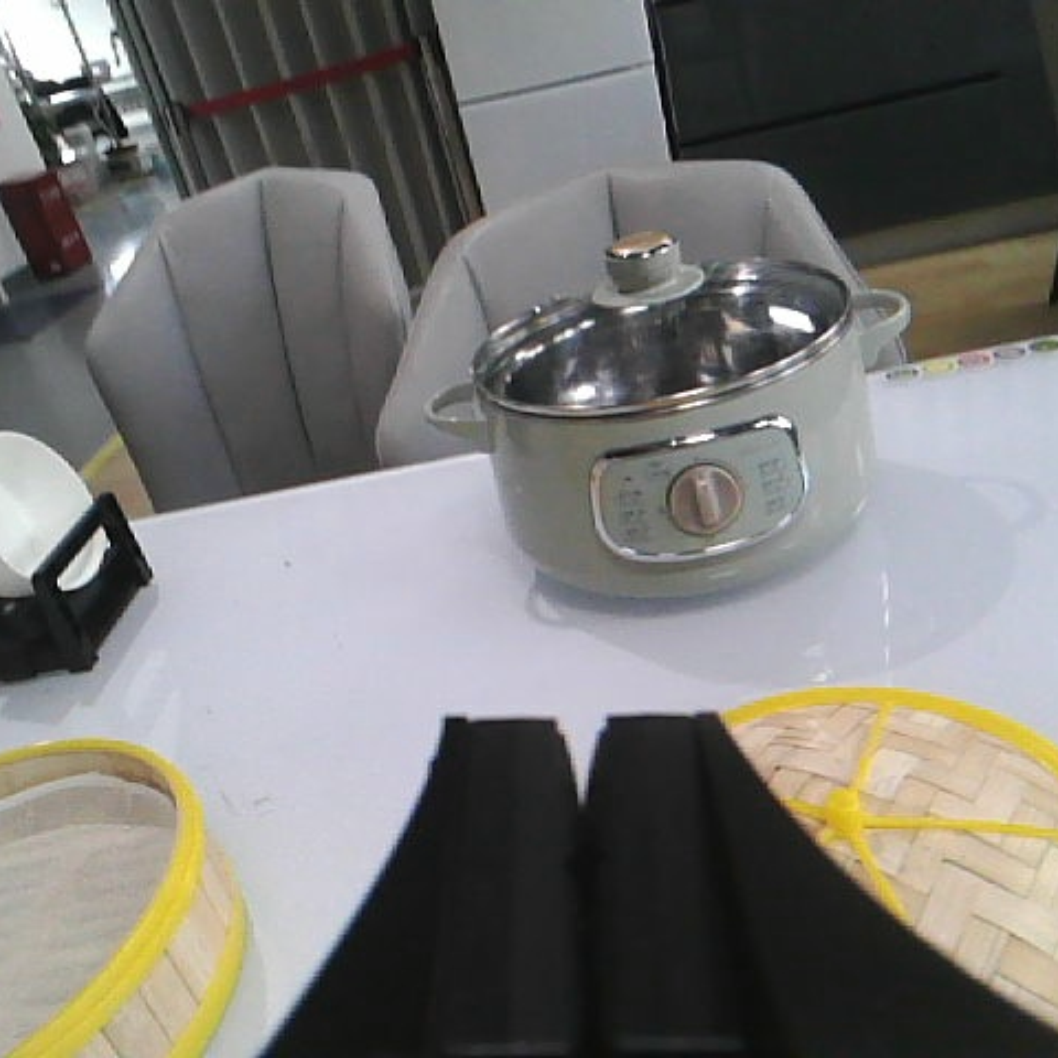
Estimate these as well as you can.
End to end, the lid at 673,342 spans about 23.1 cm.
